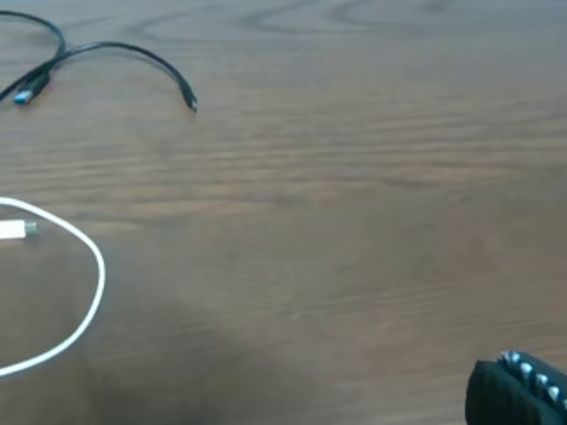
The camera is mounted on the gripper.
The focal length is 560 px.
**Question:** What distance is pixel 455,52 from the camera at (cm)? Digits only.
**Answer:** 52.7

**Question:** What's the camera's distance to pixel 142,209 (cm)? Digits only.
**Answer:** 35.4

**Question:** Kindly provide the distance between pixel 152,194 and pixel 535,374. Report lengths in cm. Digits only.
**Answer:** 30.7

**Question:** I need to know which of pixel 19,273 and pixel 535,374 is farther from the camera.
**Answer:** pixel 19,273

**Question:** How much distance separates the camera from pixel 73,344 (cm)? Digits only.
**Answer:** 28.4

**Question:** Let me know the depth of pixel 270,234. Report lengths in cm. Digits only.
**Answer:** 35.1

